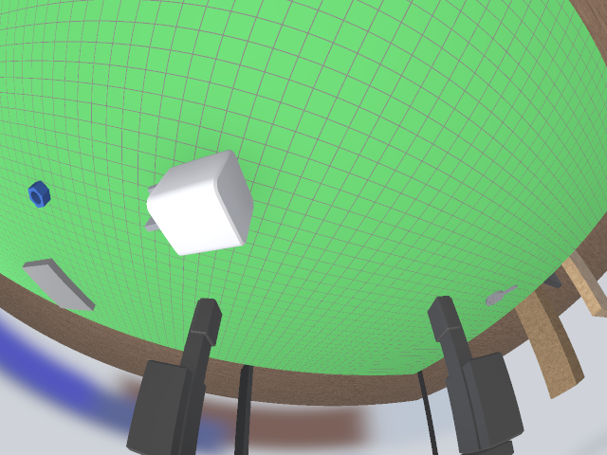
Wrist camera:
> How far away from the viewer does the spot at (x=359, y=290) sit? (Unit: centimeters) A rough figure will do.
22 centimeters, roughly.
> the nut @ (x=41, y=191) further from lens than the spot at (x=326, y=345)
No
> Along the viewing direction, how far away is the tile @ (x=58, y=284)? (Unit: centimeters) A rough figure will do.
I'd say 21 centimeters.
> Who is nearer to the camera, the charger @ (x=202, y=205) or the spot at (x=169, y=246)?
The nearer one is the charger @ (x=202, y=205).
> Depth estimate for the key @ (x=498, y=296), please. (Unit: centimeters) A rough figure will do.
About 24 centimeters from the camera.
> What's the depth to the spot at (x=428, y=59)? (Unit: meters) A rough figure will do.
That's 0.10 meters.
